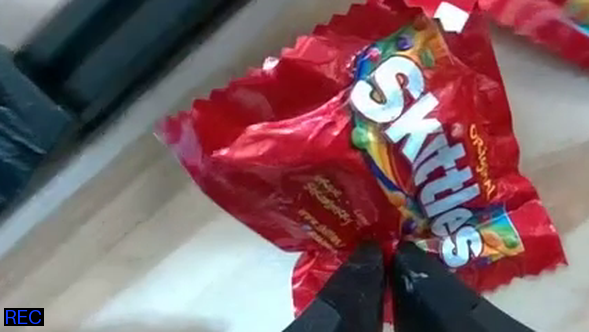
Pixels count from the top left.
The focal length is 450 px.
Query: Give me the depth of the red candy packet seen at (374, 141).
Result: The camera is 8.7 centimetres from the red candy packet seen at (374, 141).
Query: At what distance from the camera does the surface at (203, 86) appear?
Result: That's 11.8 centimetres.
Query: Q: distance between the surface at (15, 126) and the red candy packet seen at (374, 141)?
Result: I get 7.5 centimetres.
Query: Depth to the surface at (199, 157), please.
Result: I'd estimate 9.3 centimetres.
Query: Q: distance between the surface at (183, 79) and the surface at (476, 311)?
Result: Around 9.0 centimetres, point to point.
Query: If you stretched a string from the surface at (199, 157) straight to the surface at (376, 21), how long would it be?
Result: They're about 4.4 centimetres apart.
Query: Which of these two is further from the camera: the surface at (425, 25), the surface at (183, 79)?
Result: The more distant is the surface at (183, 79).
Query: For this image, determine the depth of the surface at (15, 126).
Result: The surface at (15, 126) sits about 10.1 centimetres away.
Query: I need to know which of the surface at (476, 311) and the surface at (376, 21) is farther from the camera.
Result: Farther: the surface at (376, 21)
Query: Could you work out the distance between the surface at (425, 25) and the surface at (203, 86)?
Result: My estimate is 5.9 centimetres.
